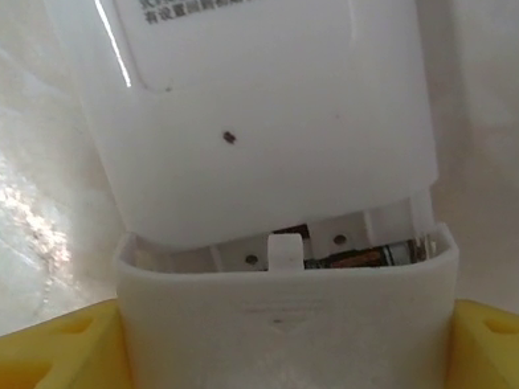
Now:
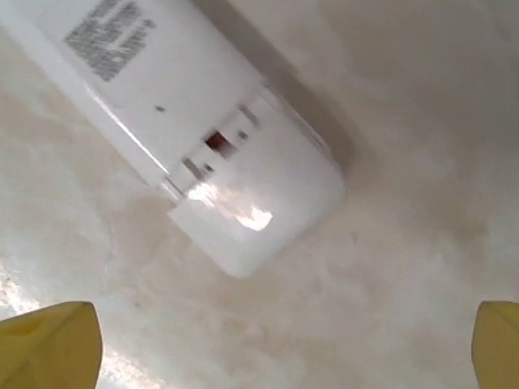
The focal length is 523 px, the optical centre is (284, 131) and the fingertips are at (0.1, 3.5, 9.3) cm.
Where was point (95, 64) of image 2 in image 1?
out of view
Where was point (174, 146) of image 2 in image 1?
[217, 215]
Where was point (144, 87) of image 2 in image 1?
[222, 79]
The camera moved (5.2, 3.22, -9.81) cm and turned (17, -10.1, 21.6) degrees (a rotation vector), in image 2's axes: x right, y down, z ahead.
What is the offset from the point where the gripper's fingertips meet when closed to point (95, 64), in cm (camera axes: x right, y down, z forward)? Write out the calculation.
In image 1: out of view, so can't triangulate
Estimated depth ~ 17.2 cm
Right of the camera = (x - centre x) * depth / focal length = (95 - 284) * 17.2 / 523 = -6.2 cm
Down from the camera = (y - centre y) * depth / focal length = (64 - 131) * 17.2 / 523 = -2.2 cm
From the fingertips = (right, down, depth) - fingertips = (-6.2, -2.2, 17.2) - (0.1, 3.5, 9.3) = (-6.3, -5.7, 7.9) cm
Is that point where the fingertips would close? no
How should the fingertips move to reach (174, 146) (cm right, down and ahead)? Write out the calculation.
In image 1: (217, 215)
Lens distortion: small
Without the rotation = (217, 215) rotated by (-17, 10.1, -21.6) degrees = (376, 387)
Shift in y = 387 - 146 = 241 px
Pixels from centre = 387 - 131 = 256 px
Depth = (focal length * move down - pixels from centre * move ahead) / shift = (523 * 3.22 - 256 * (-9.81)) / 241 = (1684.06 - (-2511.36)) / 241 = 4195.42 / 241 = 17.4 cm
Right of the camera = (x - centre x) * depth / focal length = (174 - 284) * 17.4 / 523 = -3.7 cm
Down from the camera = (y - centre y) * depth / focal length = (146 - 131) * 17.4 / 523 = 0.5 cm
From the fingertips = (right, down, depth) - fingertips = (-3.7, 0.5, 17.4) - (0.1, 3.5, 9.3) = (-3.8, -3.0, 8.1) cm
Is that point where the fingertips would close? no
